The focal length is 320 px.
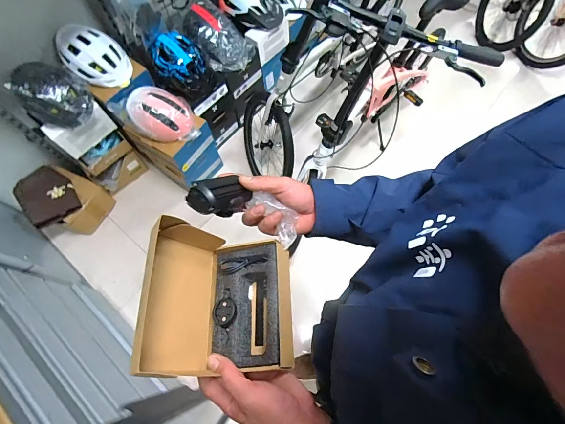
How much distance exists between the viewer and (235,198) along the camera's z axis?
43.4 centimetres

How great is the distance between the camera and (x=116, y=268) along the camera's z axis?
1556 mm

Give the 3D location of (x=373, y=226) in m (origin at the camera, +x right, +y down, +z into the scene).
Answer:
(0.132, 0.020, 0.458)

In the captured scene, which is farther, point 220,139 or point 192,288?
point 220,139

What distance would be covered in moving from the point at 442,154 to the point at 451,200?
1939 mm

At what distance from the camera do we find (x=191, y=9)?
55.60 inches

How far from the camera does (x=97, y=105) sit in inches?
53.38

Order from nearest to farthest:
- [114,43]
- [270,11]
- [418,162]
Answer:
[114,43]
[270,11]
[418,162]

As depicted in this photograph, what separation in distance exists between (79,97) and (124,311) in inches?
36.81

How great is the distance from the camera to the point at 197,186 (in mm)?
400

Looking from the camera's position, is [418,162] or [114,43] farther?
[418,162]

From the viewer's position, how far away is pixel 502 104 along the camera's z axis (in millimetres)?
1907

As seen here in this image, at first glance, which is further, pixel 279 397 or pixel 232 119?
pixel 232 119

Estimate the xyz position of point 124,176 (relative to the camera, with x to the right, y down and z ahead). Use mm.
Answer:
(-801, -184, 1664)

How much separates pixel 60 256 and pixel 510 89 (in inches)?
97.03

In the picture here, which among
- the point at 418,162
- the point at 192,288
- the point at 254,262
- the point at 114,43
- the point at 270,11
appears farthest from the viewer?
the point at 418,162

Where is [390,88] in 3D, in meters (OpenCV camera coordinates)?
(0.476, -0.543, 1.390)

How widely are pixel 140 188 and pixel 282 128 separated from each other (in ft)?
2.757

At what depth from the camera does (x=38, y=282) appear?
1138 mm

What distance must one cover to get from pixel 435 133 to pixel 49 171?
80.36 inches

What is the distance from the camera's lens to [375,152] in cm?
176.7

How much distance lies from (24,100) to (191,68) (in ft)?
2.049

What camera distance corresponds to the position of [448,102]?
1.739 metres
